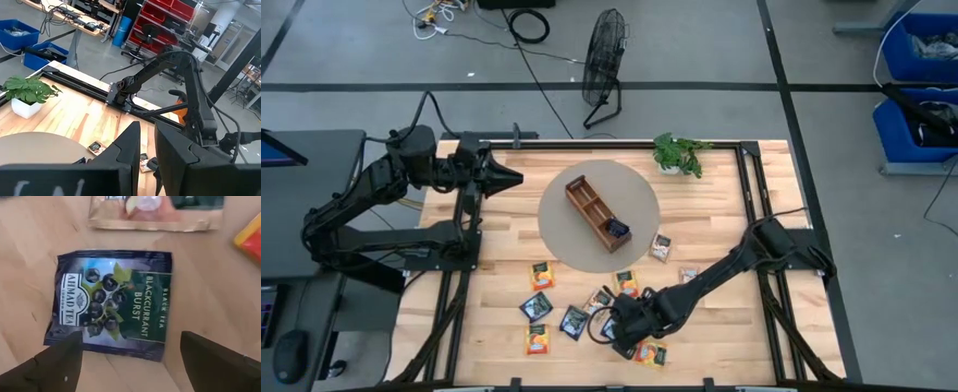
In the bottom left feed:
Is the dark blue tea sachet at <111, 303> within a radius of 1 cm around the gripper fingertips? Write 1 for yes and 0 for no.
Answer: 0
